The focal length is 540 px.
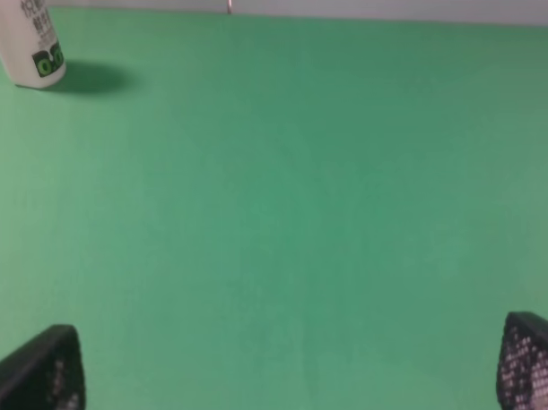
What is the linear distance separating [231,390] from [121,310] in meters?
0.100

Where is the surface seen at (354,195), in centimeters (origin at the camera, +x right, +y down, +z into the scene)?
(7.0, -0.8, 47.2)

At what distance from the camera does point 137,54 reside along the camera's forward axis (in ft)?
1.951

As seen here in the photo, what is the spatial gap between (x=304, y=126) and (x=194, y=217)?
14.9cm

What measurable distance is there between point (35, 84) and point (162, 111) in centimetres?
13.2

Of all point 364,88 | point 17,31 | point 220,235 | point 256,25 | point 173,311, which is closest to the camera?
point 173,311

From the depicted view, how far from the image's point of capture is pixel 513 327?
109 millimetres

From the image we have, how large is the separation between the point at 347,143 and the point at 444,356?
21.7 centimetres

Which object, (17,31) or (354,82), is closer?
(17,31)

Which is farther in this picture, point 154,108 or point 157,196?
point 154,108

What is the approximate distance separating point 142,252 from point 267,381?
14.2cm

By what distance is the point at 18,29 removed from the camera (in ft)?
1.642

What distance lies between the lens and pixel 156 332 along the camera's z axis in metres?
0.383

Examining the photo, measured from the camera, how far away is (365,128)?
0.528m

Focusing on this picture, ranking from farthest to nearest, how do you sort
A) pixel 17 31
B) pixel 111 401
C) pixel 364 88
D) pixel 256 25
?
pixel 256 25, pixel 364 88, pixel 17 31, pixel 111 401

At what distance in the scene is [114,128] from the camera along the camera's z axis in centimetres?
51.8

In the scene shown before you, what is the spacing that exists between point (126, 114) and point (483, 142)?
342 mm

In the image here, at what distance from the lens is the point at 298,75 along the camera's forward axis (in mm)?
579

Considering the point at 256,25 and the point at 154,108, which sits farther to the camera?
the point at 256,25

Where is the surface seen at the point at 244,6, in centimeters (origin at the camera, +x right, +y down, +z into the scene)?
(-3.5, -23.3, 64.4)

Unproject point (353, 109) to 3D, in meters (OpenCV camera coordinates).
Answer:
(0.080, -0.095, 0.546)

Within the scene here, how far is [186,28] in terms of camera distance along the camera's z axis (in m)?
0.629

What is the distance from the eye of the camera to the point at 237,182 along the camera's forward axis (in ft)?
1.569
